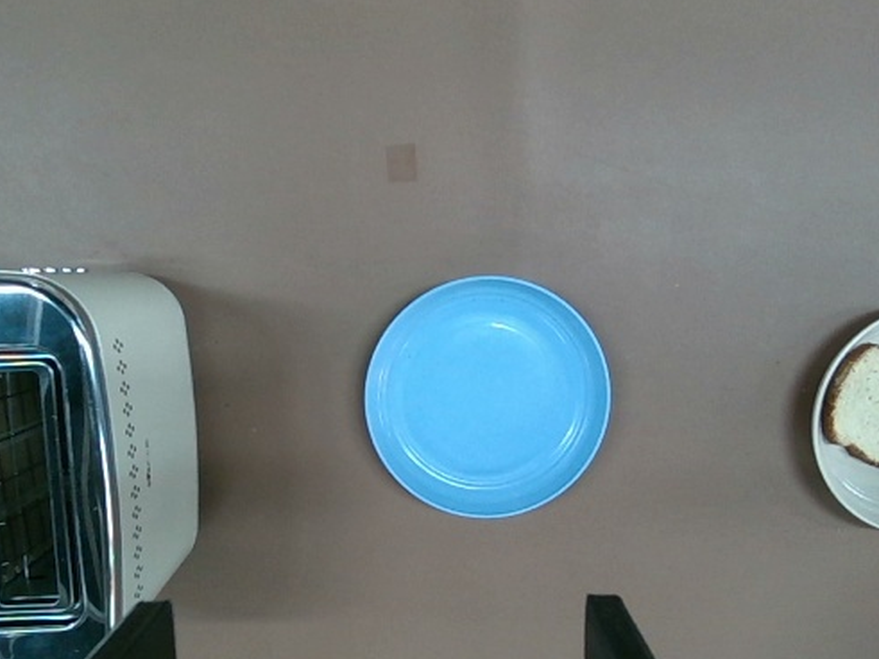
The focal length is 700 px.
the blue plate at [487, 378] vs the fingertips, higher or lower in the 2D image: Higher.
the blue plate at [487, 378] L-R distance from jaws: Right: 2 inches.
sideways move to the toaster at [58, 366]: Left: 8 inches.
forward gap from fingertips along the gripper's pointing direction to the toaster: 9 inches.
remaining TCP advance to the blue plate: 16 inches.
